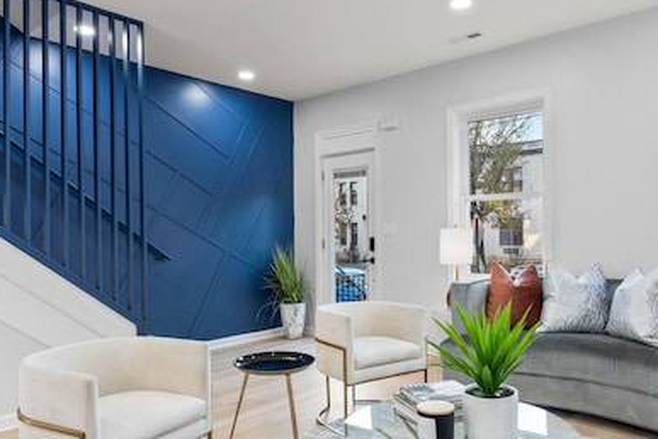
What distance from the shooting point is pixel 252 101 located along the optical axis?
19.2 feet

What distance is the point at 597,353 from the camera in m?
2.95

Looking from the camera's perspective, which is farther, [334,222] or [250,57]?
[334,222]

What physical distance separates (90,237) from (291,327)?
2229 millimetres

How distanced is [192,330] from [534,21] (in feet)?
13.0

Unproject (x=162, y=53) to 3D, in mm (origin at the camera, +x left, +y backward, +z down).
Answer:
(1371, -4685, -1375)

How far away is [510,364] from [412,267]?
3195 mm

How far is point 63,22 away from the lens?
3.67 metres

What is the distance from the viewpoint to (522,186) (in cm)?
440

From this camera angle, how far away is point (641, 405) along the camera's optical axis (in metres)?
2.78

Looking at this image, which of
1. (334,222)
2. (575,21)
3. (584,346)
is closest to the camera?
(584,346)

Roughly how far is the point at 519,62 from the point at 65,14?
130 inches

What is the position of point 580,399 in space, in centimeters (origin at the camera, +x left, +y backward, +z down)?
(-147, -303, 105)

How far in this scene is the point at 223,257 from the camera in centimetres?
550

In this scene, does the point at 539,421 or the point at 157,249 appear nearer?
the point at 539,421

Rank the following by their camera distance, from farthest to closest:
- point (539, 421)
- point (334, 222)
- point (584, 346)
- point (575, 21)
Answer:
point (334, 222) > point (575, 21) > point (584, 346) > point (539, 421)

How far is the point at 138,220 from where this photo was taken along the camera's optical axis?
4.70 m

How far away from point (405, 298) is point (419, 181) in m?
1.11

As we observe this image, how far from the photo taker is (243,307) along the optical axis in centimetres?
569

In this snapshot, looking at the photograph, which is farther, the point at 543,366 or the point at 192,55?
the point at 192,55

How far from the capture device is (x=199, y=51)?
460 centimetres

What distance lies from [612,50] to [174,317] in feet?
14.0

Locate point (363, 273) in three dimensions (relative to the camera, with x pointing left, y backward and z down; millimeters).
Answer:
(-365, -5623, 560)
